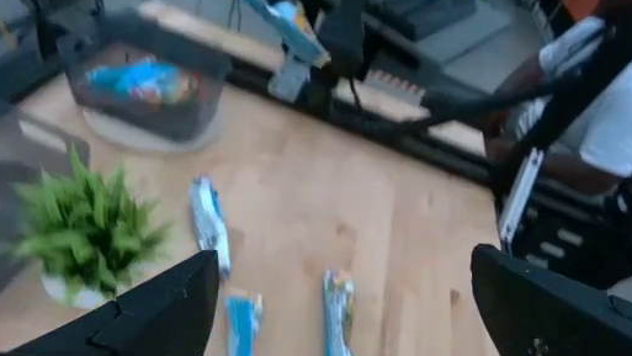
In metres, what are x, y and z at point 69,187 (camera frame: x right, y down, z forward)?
(-0.191, 0.008, 0.301)

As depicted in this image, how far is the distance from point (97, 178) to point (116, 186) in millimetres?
16

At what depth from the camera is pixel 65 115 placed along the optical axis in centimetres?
53.1

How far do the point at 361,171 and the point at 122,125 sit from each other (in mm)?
363

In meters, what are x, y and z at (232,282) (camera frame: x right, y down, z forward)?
(-0.095, 0.118, 0.443)

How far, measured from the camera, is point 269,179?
22.58 inches

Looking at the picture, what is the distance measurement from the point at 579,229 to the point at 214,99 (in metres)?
0.690

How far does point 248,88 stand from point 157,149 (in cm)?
22.4

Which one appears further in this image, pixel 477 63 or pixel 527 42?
pixel 527 42

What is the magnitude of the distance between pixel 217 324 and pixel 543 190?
0.649 meters

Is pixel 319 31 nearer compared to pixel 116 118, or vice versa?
pixel 116 118

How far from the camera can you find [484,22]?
3.943 feet

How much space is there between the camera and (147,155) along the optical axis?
0.530 m

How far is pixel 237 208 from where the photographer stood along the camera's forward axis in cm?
51.8

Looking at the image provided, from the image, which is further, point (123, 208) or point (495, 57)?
point (495, 57)

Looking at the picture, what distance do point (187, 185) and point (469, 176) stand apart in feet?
1.626

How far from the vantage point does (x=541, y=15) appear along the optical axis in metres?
4.575

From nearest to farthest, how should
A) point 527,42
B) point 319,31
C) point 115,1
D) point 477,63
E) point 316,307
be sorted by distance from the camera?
point 316,307, point 319,31, point 115,1, point 477,63, point 527,42

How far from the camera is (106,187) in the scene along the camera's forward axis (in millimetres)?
313

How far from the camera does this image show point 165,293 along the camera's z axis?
7.7 centimetres

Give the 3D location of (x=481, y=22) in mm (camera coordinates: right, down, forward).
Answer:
(481, -453, 1187)

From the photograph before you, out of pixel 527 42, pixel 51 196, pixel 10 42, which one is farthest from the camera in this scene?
pixel 527 42

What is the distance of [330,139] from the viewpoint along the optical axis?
0.685m
